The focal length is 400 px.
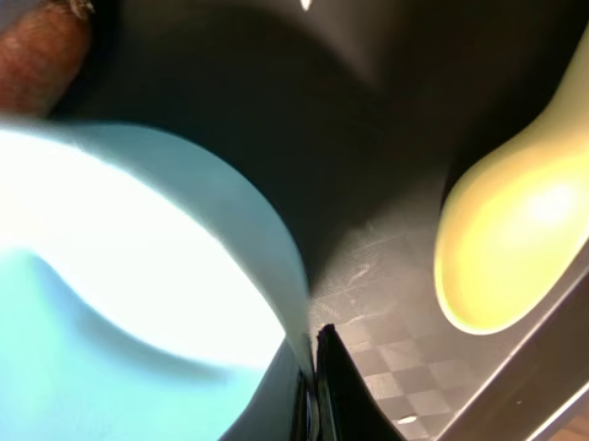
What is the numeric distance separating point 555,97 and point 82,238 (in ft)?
0.43

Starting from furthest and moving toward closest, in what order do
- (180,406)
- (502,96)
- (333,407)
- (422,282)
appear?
(180,406)
(422,282)
(502,96)
(333,407)

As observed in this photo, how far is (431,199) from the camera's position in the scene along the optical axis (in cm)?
10.2

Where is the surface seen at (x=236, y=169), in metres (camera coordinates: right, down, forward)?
(-0.016, -0.014, 0.109)

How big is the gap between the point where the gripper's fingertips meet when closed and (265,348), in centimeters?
3.8

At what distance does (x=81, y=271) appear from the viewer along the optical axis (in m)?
0.13

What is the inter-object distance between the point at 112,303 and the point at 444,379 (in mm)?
114

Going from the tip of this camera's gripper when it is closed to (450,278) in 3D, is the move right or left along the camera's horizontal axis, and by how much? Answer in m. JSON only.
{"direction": "right", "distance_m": 0.040}

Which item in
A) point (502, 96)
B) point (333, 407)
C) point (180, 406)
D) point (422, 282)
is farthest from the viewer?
point (180, 406)

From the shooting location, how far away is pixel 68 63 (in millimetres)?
96

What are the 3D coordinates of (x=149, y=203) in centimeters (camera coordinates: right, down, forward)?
(-4.1, -0.5, 11.3)

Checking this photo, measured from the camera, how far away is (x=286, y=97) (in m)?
0.10

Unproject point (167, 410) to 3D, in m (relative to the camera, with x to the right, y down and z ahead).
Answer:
(-0.043, 0.064, 0.134)

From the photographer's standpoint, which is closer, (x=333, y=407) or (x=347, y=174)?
(x=333, y=407)

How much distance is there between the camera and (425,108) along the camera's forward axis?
0.302ft

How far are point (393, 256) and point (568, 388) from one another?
68 millimetres

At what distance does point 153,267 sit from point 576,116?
11.7 cm

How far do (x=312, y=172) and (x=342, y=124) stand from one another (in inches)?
0.60

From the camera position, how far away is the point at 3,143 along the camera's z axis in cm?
10.1

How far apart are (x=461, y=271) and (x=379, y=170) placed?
0.03m

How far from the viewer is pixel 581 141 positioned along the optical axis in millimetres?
82

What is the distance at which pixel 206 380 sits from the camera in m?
0.14

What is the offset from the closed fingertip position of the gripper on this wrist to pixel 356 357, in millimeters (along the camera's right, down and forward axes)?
(19, 12, 40)

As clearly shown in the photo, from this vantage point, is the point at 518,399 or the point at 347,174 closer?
the point at 347,174

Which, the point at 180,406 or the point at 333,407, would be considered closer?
the point at 333,407

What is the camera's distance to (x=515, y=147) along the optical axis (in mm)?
87

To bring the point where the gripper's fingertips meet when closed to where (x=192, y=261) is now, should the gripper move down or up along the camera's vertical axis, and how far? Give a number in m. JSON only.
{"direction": "up", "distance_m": 0.022}
